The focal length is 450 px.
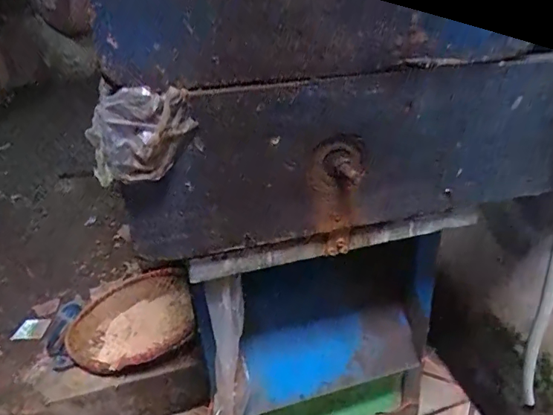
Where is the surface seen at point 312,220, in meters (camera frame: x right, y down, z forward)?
(0.043, 0.016, 0.545)

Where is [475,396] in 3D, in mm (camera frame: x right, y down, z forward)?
(461, 437, 1053)

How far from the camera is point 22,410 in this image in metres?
1.026

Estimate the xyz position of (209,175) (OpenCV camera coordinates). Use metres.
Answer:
(-0.071, -0.034, 0.478)

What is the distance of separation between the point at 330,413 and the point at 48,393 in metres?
0.669

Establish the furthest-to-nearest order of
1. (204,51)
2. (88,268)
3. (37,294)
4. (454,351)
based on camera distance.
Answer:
1. (88,268)
2. (37,294)
3. (454,351)
4. (204,51)

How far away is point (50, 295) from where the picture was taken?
4.621 feet

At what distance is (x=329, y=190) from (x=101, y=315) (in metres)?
0.996

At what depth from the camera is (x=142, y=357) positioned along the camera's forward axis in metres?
1.043

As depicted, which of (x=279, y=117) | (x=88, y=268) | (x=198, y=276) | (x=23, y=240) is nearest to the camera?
(x=279, y=117)

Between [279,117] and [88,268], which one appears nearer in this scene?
[279,117]

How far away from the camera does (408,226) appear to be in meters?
0.588

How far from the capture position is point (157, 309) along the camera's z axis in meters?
1.187

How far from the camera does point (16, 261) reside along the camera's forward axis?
5.162ft

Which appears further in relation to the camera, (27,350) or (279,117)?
(27,350)

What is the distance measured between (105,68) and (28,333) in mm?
1138

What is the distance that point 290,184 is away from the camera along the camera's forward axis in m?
0.518

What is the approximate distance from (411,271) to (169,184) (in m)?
0.499

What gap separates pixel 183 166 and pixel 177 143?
0.028 m

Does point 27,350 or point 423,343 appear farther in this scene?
point 27,350

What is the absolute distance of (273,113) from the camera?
46.4cm

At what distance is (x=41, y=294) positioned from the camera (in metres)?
1.417

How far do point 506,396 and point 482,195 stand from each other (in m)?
0.614
